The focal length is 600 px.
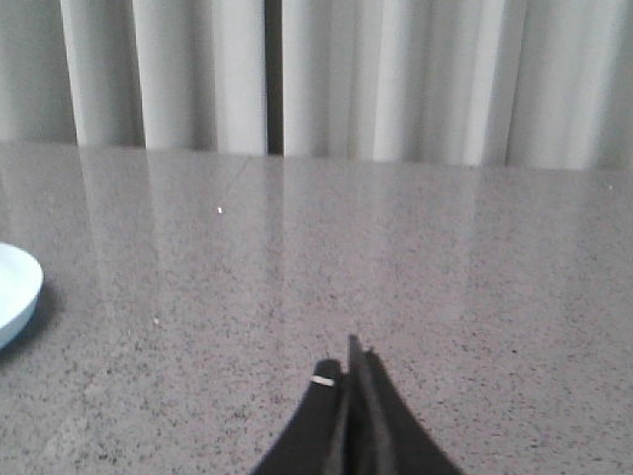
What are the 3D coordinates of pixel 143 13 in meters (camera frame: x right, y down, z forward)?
(-0.200, -0.260, 0.711)

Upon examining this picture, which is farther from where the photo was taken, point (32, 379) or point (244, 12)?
point (244, 12)

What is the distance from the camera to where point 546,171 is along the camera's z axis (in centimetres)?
73.3

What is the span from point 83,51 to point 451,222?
1.589ft

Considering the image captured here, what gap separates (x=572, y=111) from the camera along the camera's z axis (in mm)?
713

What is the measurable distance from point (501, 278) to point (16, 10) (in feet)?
2.088

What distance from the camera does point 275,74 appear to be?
738 mm

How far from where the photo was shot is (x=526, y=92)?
0.716 m

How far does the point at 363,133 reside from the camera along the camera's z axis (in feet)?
2.445

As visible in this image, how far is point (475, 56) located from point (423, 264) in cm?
32.9

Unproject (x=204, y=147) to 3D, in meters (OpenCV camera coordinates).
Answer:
(-0.148, -0.119, 0.800)

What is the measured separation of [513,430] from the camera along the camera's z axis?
0.295 meters

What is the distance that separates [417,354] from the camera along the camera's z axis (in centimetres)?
35.5

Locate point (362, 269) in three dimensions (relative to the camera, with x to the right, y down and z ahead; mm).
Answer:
(36, 25, 464)

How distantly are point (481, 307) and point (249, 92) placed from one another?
0.442 m

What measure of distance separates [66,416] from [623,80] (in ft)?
2.225

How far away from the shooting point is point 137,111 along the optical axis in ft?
2.578

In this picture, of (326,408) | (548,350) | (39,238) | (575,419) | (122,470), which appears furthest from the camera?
(39,238)

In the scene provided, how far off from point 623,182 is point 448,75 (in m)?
0.242

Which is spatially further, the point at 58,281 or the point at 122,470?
the point at 58,281

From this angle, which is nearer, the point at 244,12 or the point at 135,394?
the point at 135,394

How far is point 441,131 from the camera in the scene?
73.7 centimetres

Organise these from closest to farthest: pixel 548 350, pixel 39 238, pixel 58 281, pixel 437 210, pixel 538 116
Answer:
pixel 548 350 → pixel 58 281 → pixel 39 238 → pixel 437 210 → pixel 538 116
